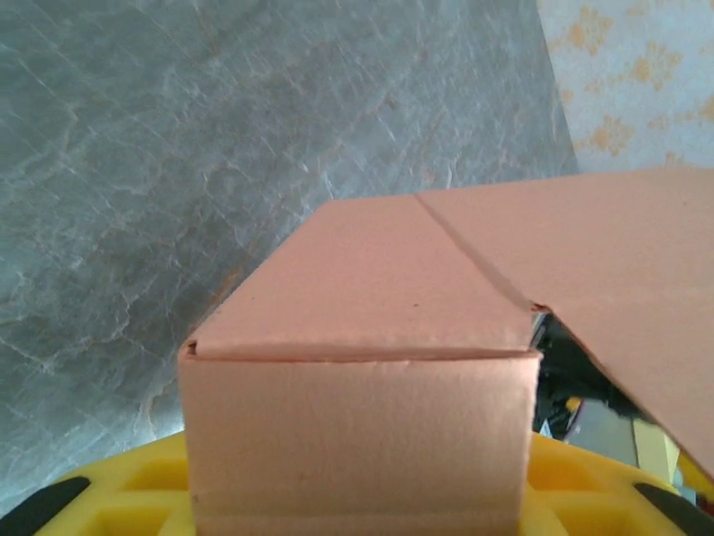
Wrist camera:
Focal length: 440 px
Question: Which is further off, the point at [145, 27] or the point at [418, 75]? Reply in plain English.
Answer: The farther one is the point at [418, 75].

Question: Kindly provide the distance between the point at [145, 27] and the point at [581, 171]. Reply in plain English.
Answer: Just about 60.0 cm.

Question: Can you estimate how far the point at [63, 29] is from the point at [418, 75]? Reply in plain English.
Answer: It comes to 24.7 cm.

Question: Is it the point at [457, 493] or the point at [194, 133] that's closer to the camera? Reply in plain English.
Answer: Closer: the point at [457, 493]

